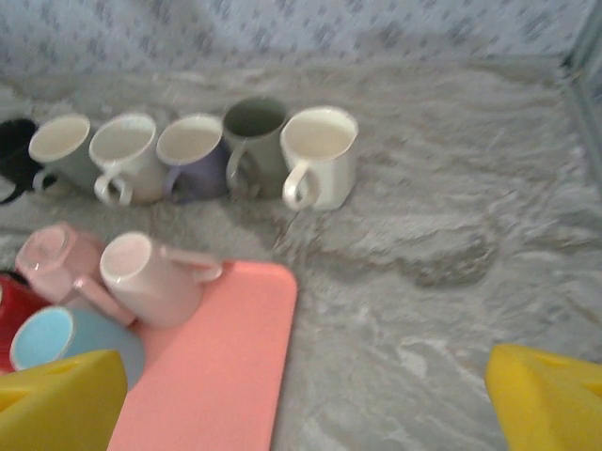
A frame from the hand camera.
1. Sideways bump of the light blue mug near (57, 333) with the gripper: leading edge is right or left, camera view? Return JSON.
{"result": "left"}
2. Suppose the picture is drawn on a screen starting at its top row. Which shows up first, the pale pink mug near (59, 257) or the light blue mug near (57, 333)? Return JSON.
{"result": "the pale pink mug"}
3. If air were blown at the pale pink mug near (59, 257) from the outside inward toward the photo's middle, which way would the pale pink mug near (59, 257) be pushed, left or right? Return JSON.
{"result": "right"}
4. If a perception system reported the pale pink mug near (59, 257)'s side relative to the gripper in the camera view without error, which side would it report, left or right? Return JSON.
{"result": "left"}
